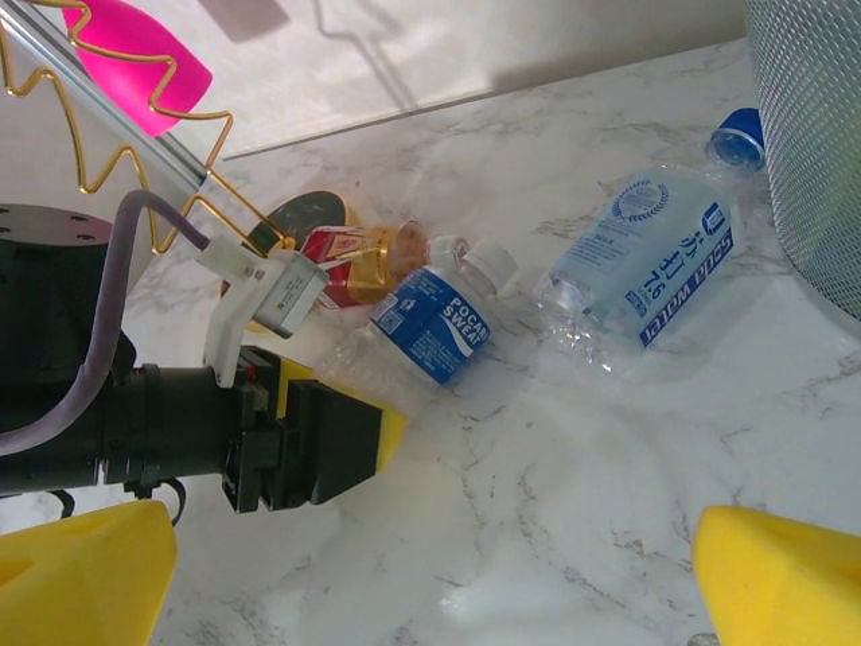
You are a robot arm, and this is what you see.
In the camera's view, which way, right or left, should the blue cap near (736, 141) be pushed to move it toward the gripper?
left
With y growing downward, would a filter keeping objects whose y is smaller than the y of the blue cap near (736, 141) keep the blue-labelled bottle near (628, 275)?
no
